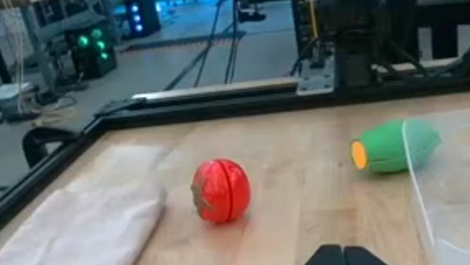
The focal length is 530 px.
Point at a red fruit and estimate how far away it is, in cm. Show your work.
Position in the image: (219, 183)
Opposite edges: (220, 160), (220, 223)
Size in pixels = 223 - 160 = 63 px
Actual size ≈ 5.3 cm
Depth = focal length * actual size / size in pixels = 530 * 5.3 / 63 = 44.6 cm
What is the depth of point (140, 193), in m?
0.50
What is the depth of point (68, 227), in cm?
46.7
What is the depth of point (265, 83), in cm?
80.1
